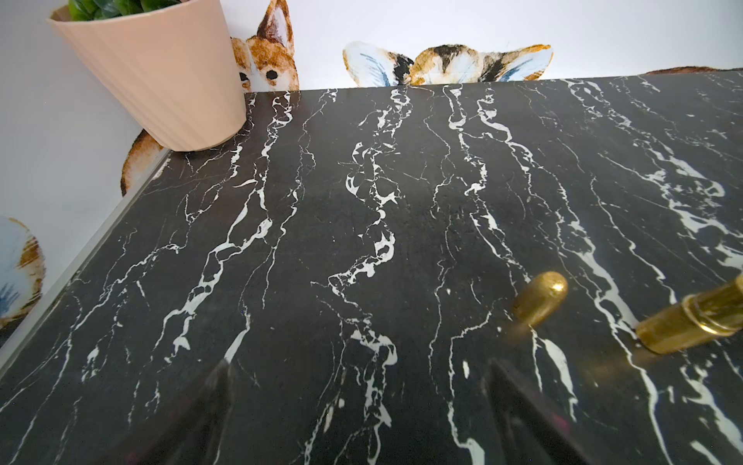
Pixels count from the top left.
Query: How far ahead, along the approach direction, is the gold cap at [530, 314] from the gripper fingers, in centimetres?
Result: 5.7
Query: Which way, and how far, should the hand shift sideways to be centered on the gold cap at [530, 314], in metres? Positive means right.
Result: +0.102
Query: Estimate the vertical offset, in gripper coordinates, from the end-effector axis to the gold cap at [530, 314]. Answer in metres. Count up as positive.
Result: -0.028
